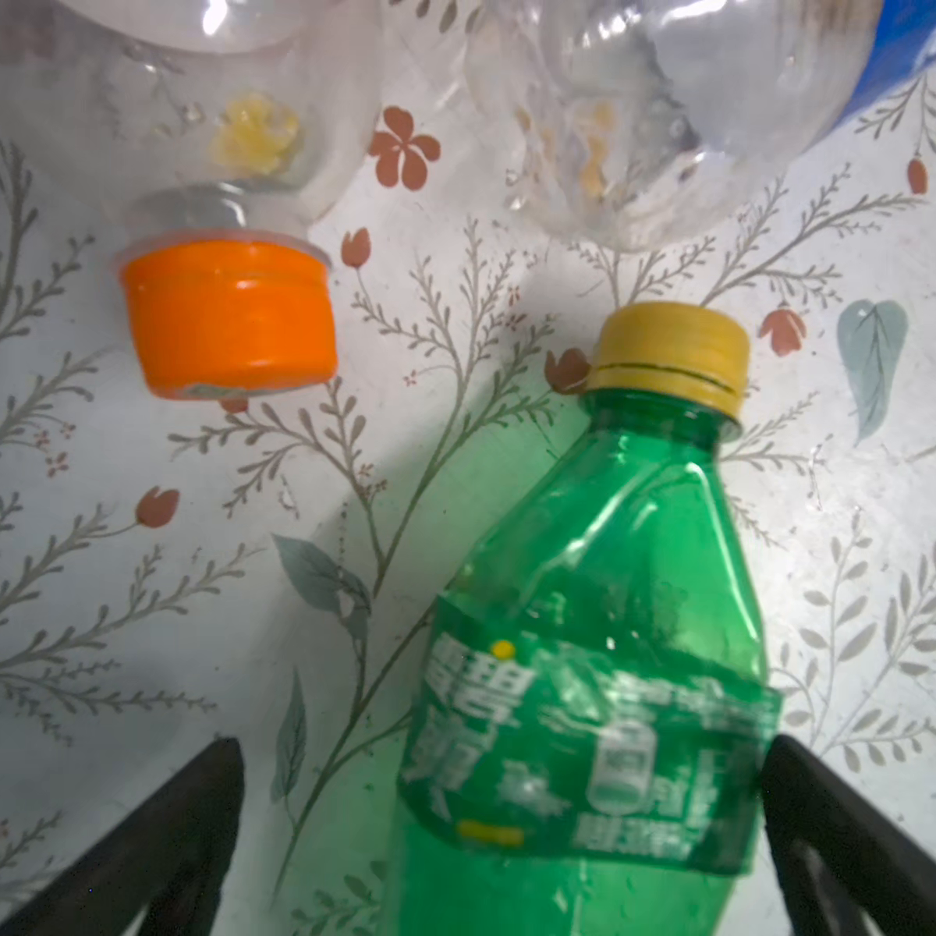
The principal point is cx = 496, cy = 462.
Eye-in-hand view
Operator: Assuming camera axes x right, y down, z forward, what's the position vector of the green bottle with respect to the gripper fingertips, in cm?
Robot: (1.6, -1.5, -1.2)
